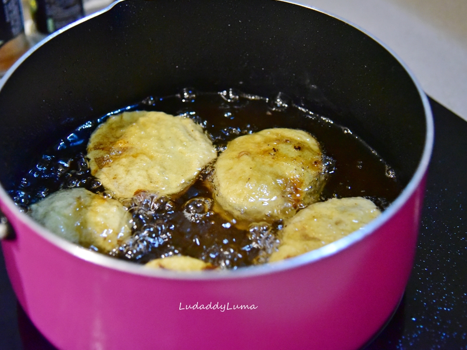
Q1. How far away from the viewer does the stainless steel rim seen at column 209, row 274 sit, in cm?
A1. 30.5 cm.

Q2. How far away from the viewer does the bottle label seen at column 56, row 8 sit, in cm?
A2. 52.9 cm.

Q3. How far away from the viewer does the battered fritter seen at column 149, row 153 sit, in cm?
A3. 44.0 cm.

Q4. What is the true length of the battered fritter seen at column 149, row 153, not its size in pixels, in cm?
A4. 6.9 cm.

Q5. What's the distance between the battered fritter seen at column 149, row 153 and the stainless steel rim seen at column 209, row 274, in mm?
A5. 147 mm.

